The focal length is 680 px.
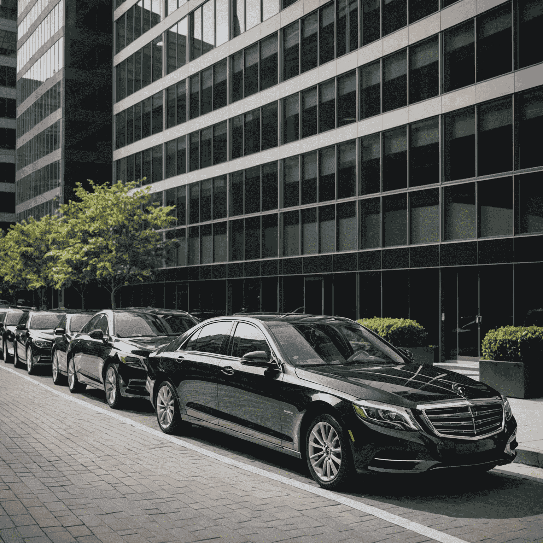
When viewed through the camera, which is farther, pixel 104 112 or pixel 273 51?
pixel 104 112

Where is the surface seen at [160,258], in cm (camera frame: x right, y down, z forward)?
(-515, -58, 3152)

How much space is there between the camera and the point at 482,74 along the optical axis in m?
19.3

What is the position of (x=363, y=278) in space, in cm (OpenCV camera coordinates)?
(308, 23, 2277)

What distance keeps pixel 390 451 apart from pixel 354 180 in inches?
721

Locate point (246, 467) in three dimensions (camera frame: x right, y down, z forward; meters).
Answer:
(-0.27, 2.06, 7.12)

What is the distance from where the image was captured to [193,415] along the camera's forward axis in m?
8.41

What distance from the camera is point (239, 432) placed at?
752 centimetres

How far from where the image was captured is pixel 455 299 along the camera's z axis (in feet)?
64.7

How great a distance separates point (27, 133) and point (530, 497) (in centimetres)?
5434

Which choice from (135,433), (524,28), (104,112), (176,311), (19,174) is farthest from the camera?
(19,174)

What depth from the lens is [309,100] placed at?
83.7ft

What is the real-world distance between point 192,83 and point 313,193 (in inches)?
426

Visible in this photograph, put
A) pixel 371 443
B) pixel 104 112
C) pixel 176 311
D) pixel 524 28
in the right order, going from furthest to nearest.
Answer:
1. pixel 104 112
2. pixel 524 28
3. pixel 176 311
4. pixel 371 443

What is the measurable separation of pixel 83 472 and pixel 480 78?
16.6m

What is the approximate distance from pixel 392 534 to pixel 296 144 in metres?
22.1

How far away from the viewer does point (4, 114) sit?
66938mm

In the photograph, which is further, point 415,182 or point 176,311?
point 415,182

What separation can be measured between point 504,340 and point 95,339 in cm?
751

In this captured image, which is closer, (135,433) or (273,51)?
(135,433)

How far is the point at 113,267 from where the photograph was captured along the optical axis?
28.3m

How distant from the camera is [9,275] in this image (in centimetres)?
4097

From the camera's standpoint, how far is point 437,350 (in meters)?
20.1
